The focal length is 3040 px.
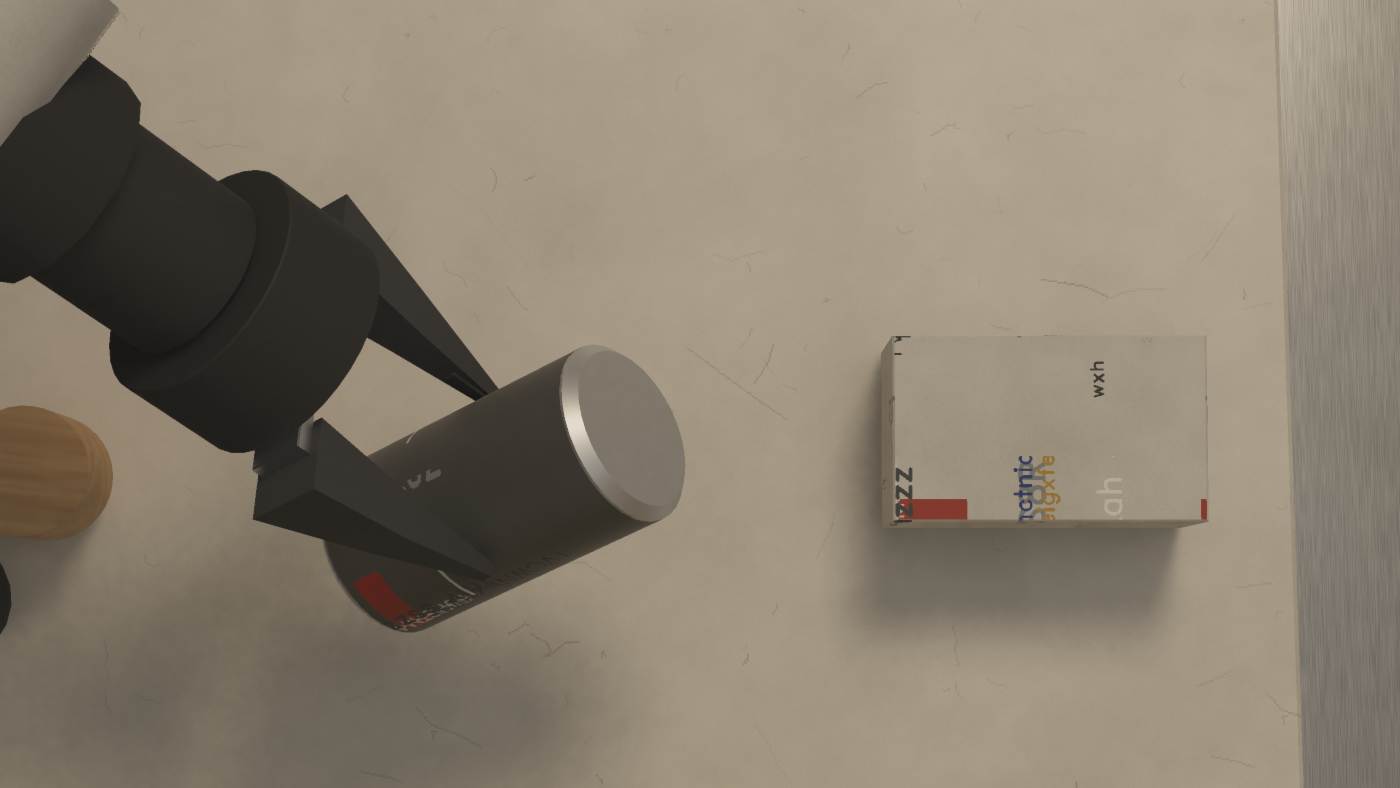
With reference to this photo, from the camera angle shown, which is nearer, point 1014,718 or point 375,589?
point 375,589

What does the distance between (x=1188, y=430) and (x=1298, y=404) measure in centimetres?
86.6

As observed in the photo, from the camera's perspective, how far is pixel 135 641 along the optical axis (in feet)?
4.01

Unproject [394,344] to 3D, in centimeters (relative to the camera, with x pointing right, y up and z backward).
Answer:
(-10.8, 1.7, -107.4)

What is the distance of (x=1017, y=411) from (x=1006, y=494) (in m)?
0.03

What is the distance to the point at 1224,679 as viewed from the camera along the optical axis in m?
1.22

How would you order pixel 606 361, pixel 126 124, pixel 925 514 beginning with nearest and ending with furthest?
pixel 126 124
pixel 606 361
pixel 925 514

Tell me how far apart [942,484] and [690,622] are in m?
0.13

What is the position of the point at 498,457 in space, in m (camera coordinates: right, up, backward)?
(-0.069, -0.022, -1.044)

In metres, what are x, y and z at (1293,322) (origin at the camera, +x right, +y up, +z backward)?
(0.390, 0.047, -2.000)

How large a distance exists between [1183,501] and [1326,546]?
2.845ft

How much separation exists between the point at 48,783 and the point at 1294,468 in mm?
1017

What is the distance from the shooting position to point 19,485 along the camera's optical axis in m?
1.18

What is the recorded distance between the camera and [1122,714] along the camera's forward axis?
48.00 inches

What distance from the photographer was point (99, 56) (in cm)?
124.0

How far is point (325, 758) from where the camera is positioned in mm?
1218

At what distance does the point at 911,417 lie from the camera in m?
1.16

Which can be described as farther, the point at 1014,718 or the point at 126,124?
the point at 1014,718

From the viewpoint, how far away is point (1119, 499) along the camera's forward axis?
115.3cm

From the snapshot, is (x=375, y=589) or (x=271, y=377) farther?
(x=375, y=589)

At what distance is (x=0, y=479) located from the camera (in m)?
1.18

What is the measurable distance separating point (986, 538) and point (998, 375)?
94 mm

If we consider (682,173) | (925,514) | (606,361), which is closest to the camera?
(606,361)
